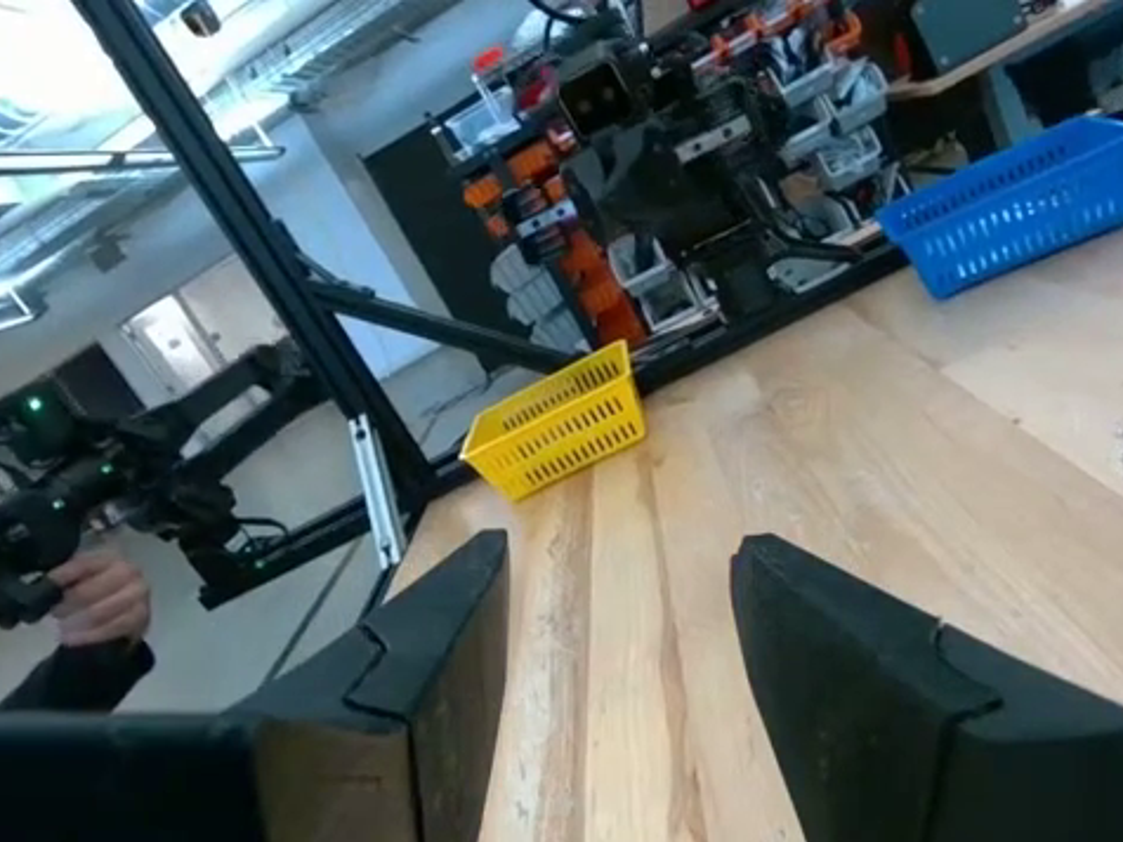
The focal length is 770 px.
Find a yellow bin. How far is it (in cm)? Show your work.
Location: (565, 423)
Edges: (477, 469), (636, 387)
Apparent span = √((636 - 477)² + (469 - 387)²) = 179 px
Actual span ≈ 14.3 cm
Depth = focal length · actual span / apparent span = 770 · 14.3 / 179 = 61.5 cm
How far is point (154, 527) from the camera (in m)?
0.764
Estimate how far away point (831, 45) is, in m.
1.985
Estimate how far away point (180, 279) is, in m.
4.332
